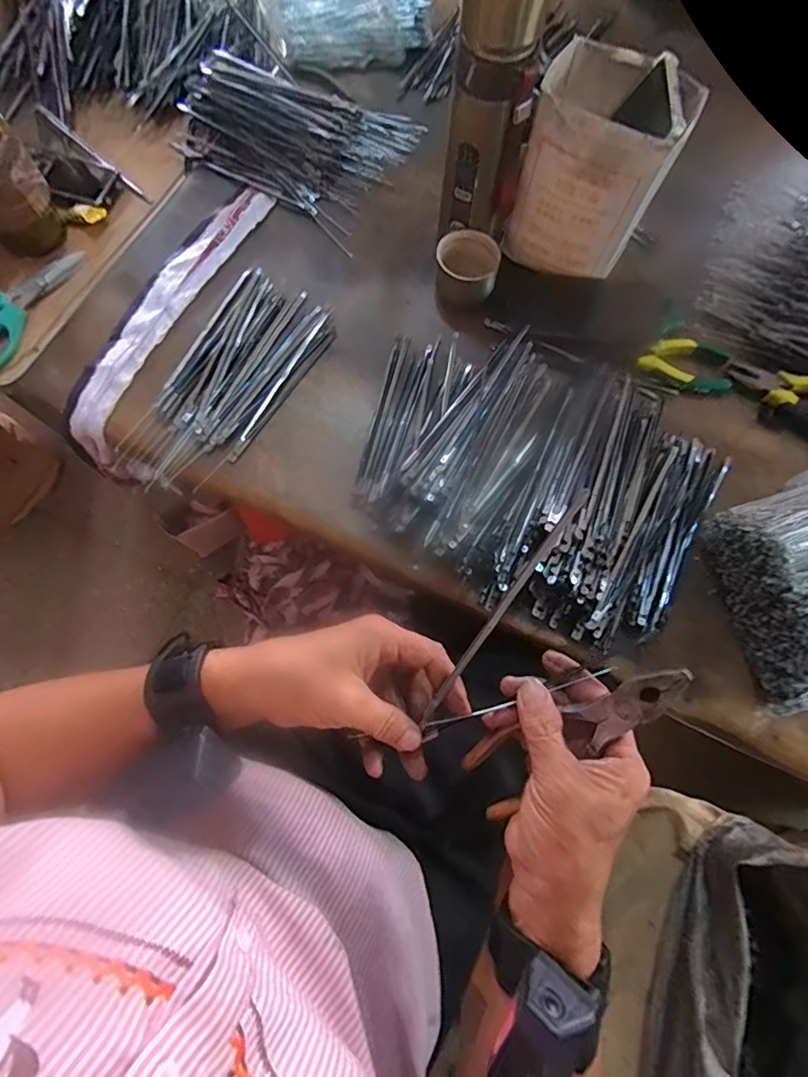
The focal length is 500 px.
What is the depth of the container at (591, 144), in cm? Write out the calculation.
Endpoints: (633, 49), (577, 278)
Actual size ≈ 22.7 cm
Apparent size = √((633 - 577)² + (278 - 49)²) = 236 px
Depth = focal length · actual size / apparent size = 500 · 22.7 / 236 = 48.1 cm
